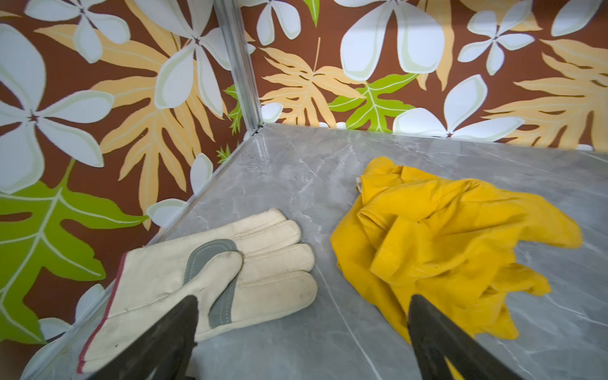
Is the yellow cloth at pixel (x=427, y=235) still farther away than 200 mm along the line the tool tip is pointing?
no
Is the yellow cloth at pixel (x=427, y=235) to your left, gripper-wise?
no
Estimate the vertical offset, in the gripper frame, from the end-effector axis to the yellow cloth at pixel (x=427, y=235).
down by 50 mm
